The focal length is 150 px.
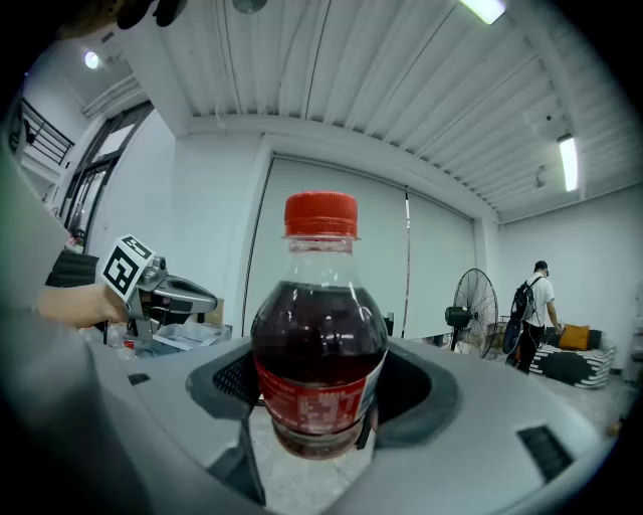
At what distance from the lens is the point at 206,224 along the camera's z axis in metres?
1.06

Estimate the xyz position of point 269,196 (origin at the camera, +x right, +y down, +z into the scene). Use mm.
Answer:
(-510, -600, 1368)

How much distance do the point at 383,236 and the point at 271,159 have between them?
57.19 inches

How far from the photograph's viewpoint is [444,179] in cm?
159.2

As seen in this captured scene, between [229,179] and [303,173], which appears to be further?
[303,173]

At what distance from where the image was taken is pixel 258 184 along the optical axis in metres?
1.20

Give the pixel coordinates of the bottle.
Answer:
[319,341]

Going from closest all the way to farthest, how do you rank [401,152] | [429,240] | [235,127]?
[235,127] → [401,152] → [429,240]

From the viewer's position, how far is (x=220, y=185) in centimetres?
110.3

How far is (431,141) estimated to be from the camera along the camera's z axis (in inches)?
46.66

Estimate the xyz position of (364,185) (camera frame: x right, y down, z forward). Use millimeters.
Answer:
(475, -827, 1590)

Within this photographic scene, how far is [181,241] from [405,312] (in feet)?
7.62

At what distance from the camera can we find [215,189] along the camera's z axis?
1092 millimetres

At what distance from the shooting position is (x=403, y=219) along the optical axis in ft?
5.43

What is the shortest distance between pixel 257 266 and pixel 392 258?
1.37m

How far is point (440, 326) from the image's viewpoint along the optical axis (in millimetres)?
1650

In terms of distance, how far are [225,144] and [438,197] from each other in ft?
8.85

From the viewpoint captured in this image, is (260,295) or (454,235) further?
(454,235)
